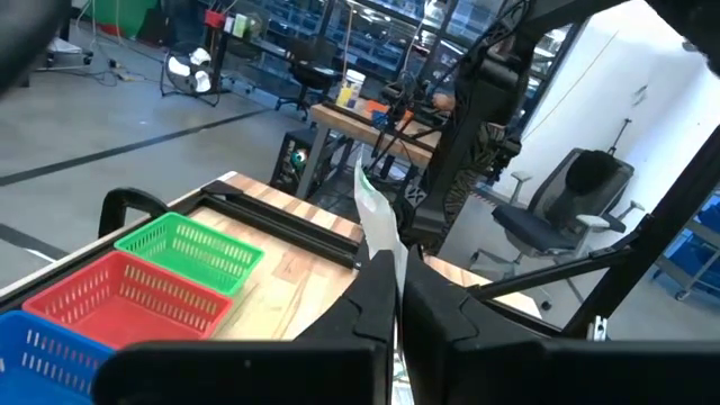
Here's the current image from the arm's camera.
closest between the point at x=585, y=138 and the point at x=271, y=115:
point at x=585, y=138
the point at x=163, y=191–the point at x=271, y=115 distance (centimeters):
256
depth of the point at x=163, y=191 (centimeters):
225
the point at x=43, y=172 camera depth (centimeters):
199
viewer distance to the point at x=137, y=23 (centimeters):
429
